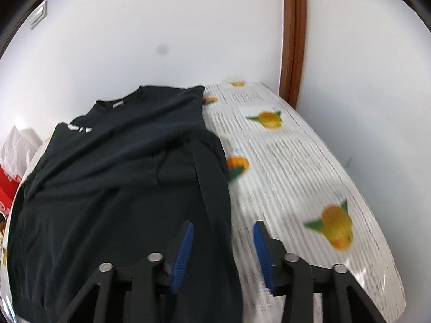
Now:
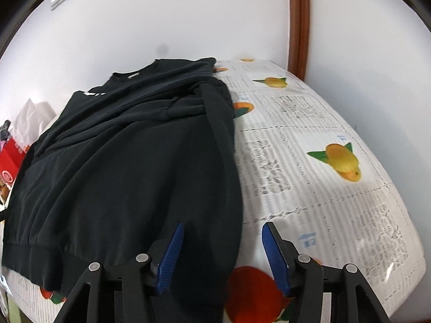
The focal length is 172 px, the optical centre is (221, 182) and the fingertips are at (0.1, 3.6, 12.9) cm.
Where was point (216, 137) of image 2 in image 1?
[210, 218]
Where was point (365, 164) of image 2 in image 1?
[358, 223]
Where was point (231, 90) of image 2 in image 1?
[224, 137]
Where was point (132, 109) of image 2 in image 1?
[120, 168]
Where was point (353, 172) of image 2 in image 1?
[345, 238]
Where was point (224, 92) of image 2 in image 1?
[217, 149]
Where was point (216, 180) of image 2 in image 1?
[216, 272]
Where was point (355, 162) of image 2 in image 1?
[348, 225]
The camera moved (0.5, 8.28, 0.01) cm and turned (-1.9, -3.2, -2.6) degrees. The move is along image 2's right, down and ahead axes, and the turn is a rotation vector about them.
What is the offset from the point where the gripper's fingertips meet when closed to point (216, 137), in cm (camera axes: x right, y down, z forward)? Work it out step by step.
Match in image 1: (210, 218)
Lens distortion: small
Without the rotation = (210, 218) rotated by (1.9, 3.2, 2.6) degrees = (218, 212)
Shift in y = 212 - 137 = 75 px
Pixels from centre = 212 - 182 = 30 px
Depth = (focal length * move down - pixels from centre * move ahead) / shift = (172 * 8.28 - 30 * 0.01) / 75 = (1424.16 - 0.3) / 75 = 1423.86 / 75 = 19.0 cm
Right of the camera = (x - centre x) * depth / focal length = (216 - 221) * 19.0 / 172 = -0.6 cm
Down from the camera = (y - centre y) * depth / focal length = (137 - 182) * 19.0 / 172 = -5.0 cm
Offset = (right, down, depth) - fingertips = (-0.6, -5.0, 19.0) - (0.1, 3.6, 12.9) = (-0.7, -8.6, 6.1) cm
If I closed now, would that point be between the fingertips? no
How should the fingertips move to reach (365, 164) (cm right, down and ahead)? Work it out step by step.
Match in image 1: (358, 223)
Lens distortion: too large to triangulate
Estimated depth: about 16.5 cm
Right of the camera: about 18.9 cm
Down from the camera: about -2.3 cm
Offset = (right, down, depth) - fingertips = (18.9, -2.3, 16.5) - (0.1, 3.6, 12.9) = (18.8, -5.9, 3.6) cm
If I closed now, would that point be between the fingertips? no
